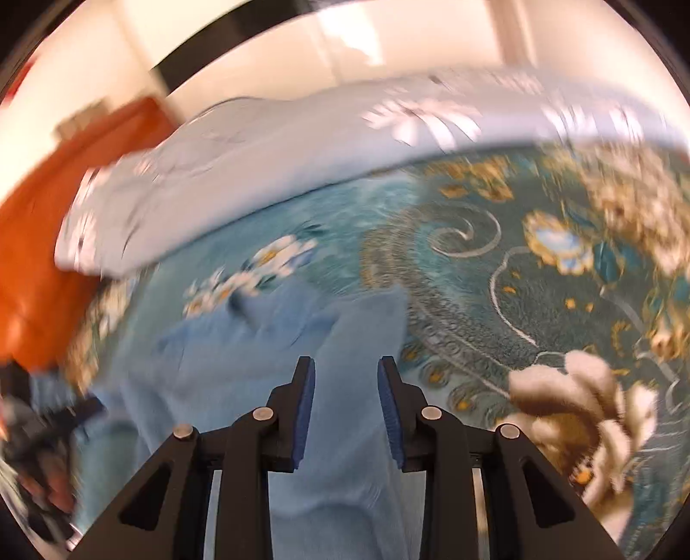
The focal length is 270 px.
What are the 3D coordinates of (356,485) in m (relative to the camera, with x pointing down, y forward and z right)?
(0.121, 0.136, 0.008)

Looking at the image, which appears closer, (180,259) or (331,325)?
(331,325)

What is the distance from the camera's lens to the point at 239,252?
37.3 centimetres

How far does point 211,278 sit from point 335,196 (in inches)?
8.76

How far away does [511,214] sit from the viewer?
0.744 feet

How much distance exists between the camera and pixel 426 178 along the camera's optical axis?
31.3 cm

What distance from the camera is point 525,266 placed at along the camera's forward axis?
0.188m

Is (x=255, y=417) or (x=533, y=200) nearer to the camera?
(x=255, y=417)

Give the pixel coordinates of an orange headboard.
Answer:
(51,215)

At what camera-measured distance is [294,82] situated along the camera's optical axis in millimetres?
1149

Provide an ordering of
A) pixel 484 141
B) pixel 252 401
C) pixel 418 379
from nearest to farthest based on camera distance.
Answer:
pixel 418 379, pixel 252 401, pixel 484 141

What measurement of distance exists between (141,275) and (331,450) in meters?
0.629

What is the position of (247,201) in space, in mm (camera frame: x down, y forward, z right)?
(-161, 413, -165)

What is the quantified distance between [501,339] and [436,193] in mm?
199

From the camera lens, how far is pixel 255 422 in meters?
0.072

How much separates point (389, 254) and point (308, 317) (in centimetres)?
9.9

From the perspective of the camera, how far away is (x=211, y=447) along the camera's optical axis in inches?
2.57

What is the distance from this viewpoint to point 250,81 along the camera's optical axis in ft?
3.687
